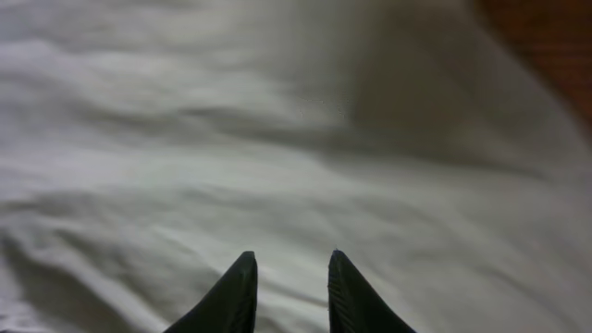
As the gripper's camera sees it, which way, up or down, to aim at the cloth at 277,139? Up
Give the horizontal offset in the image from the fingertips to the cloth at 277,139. Left 0.9 cm
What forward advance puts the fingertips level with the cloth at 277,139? Approximately 8.4 cm
